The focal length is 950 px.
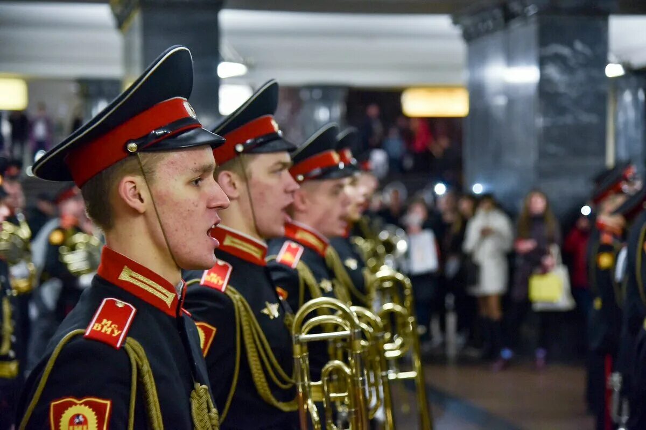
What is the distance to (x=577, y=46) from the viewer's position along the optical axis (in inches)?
418

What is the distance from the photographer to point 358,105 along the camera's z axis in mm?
24438

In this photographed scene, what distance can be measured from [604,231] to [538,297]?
3.20m

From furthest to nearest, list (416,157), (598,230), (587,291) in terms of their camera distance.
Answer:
1. (416,157)
2. (587,291)
3. (598,230)

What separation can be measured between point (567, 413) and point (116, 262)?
20.9 feet

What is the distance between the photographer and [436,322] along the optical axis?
14.5 metres

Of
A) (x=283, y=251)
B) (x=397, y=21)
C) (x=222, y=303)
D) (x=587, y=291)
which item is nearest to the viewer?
(x=222, y=303)

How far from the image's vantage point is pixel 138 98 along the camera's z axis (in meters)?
2.14

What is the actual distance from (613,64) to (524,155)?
653 centimetres

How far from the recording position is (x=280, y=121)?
22.2 meters

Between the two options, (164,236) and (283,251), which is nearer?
(164,236)

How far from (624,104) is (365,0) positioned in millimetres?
6937

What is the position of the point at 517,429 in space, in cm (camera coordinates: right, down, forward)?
(148, 163, 724)

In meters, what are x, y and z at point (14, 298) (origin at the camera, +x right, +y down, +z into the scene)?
(-1.92, 0.52, 5.90)

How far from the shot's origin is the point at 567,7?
10570 mm

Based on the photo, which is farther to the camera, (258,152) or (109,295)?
(258,152)

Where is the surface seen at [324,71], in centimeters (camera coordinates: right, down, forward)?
(3, -261, 1730)

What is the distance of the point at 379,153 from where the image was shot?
20312mm

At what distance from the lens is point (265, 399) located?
303cm

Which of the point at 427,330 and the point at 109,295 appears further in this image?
the point at 427,330

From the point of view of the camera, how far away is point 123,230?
219 centimetres

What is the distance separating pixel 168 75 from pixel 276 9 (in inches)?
407

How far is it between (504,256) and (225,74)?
738 cm
